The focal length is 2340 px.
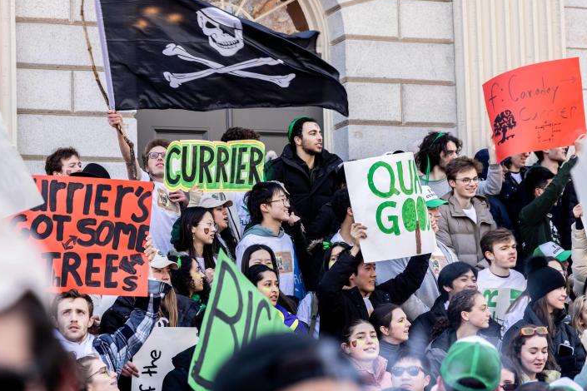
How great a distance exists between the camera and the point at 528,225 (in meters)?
18.4

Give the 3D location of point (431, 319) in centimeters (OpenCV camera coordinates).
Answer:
(88, 79, 1489)

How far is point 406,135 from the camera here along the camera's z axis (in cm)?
2293

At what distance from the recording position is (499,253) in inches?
643

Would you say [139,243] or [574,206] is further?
[574,206]

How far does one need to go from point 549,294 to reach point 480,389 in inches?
289

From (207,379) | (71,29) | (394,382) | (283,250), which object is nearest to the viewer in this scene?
(207,379)

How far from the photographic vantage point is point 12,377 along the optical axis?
218cm

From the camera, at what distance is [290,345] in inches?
113

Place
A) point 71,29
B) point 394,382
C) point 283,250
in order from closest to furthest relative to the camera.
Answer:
point 394,382 < point 283,250 < point 71,29

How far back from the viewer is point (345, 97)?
18343 mm

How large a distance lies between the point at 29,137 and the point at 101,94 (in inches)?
35.3

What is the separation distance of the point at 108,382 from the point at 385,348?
279 cm

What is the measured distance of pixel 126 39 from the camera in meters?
16.3

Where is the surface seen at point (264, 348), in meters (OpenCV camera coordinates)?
(-0.04, 0.19, 2.84)

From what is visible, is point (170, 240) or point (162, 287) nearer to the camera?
point (162, 287)

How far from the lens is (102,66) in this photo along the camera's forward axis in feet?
68.6

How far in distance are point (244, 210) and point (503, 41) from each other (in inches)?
283

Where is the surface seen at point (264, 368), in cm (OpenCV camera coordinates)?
(-3, 21, 278)

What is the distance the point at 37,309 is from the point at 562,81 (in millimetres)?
15523

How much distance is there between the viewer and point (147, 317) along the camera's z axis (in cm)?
1328

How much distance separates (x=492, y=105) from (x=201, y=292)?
4236mm
